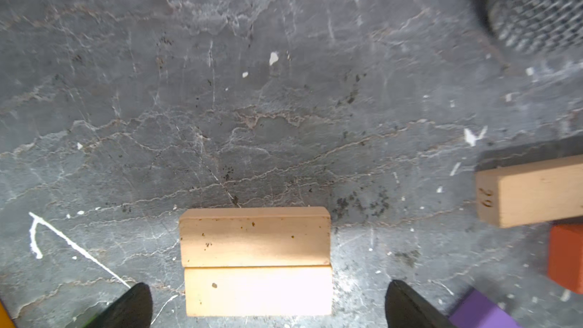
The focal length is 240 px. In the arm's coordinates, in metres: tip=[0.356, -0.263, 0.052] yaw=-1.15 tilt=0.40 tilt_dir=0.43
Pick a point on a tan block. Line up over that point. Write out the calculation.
Tan block: pixel (255, 237)
Spot straight below the gripper: (267, 267)
Offset right in the image ≈ -0.006 m
Offset up in the image ≈ 0.015 m
Image right, in the arm's axes = (cos(yaw), sin(yaw)) = (cos(-1.15), sin(-1.15)) = (0.408, -0.913)
Image up, in the arm's axes = (-sin(yaw), cos(yaw)) = (0.913, 0.408)
Move = offset right × image right + offset up × image up = -0.006 × (0.408, -0.913) + 0.015 × (0.913, 0.408) = (0.011, 0.012) m
New position = tip + move = (0.356, -0.263) + (0.011, 0.012) = (0.367, -0.251) m
Length of the move = √(0.011² + 0.012²) = 0.016 m
Already lined up (within 0.02 m)? 0.016 < 0.02, so yes
